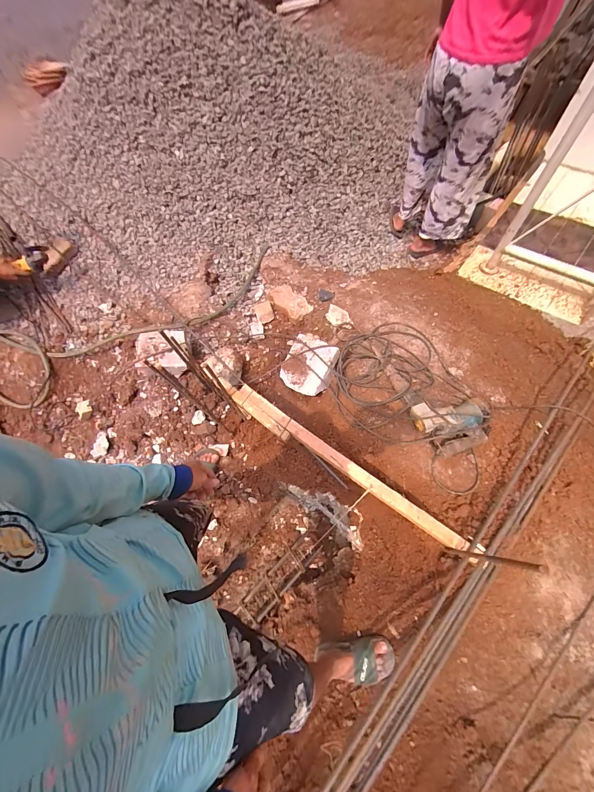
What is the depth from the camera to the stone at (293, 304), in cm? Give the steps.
Edge pixels: (271, 288), (306, 315)
Actual span across the line of sight ≈ 21.1 cm
Span in pixels = √((306 - 271)² + (315 - 288)²) = 44 px
Focal length ≈ 300 px
Distance = focal length · actual span / span in pixels = 300 · 21.1 / 44 = 143.9 cm
